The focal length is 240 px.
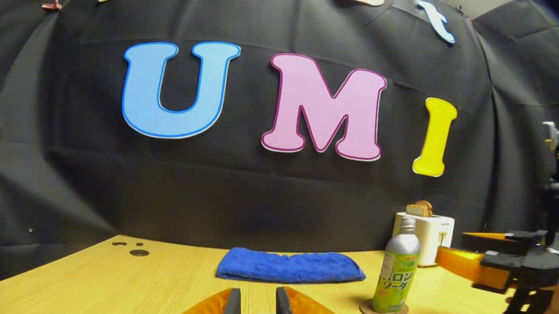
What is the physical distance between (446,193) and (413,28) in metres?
0.782

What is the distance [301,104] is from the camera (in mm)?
686

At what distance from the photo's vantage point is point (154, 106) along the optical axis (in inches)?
22.89

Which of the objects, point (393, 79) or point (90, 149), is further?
point (393, 79)

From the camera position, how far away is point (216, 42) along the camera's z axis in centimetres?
61.9

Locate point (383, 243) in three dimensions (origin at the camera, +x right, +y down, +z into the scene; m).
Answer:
(0.371, 0.334, 0.752)

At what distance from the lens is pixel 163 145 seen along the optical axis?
0.608 metres

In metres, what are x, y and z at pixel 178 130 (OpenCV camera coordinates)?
(-0.267, -0.087, 0.606)

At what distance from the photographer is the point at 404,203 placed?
29.90 inches

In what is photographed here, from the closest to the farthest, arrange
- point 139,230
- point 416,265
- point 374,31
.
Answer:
point 416,265 → point 139,230 → point 374,31

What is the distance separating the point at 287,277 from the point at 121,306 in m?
0.355

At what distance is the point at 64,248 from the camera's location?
47.9 centimetres

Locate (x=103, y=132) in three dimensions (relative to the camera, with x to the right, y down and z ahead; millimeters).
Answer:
(-489, -94, 549)

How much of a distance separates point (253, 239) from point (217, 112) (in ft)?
1.398

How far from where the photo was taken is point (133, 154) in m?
0.590

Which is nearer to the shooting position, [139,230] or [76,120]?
[76,120]

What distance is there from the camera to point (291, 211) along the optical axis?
0.693 m

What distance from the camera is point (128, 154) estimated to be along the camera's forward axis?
23.02 inches

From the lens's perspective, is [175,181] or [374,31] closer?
[175,181]

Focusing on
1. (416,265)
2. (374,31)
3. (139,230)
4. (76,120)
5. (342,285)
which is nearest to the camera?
(416,265)

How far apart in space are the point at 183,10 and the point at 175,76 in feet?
0.922

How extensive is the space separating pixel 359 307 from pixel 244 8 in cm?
94.7

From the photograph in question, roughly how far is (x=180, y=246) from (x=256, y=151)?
1.321ft
